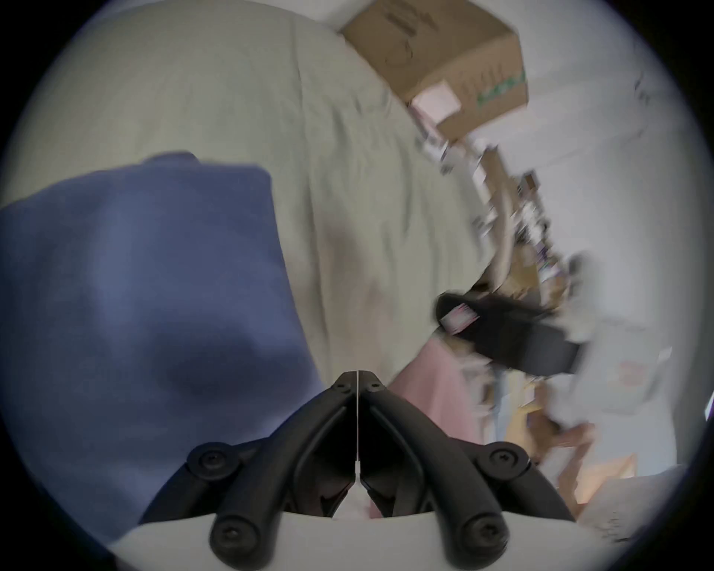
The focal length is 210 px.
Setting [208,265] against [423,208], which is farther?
[423,208]

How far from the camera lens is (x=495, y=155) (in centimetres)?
115.9

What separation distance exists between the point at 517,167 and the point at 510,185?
126.0 cm

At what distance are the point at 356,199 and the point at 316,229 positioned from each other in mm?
70

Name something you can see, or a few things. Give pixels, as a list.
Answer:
- shirt (145, 300)

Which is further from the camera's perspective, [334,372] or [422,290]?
[422,290]

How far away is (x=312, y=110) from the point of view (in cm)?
19.3

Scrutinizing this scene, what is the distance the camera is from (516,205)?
1.211 m

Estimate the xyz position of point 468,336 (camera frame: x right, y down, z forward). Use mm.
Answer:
(87, 39, 149)

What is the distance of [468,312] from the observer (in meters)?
0.150

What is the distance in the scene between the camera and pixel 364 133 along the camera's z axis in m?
0.259

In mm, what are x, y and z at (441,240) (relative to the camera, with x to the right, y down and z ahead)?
(147, -80, 344)

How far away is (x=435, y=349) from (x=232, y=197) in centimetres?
26.9

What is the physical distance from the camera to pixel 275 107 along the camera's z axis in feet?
0.515

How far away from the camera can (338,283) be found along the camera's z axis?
17.1 centimetres

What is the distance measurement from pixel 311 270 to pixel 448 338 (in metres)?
0.123

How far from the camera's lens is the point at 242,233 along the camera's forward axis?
0.122 m

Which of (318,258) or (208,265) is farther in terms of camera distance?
(318,258)
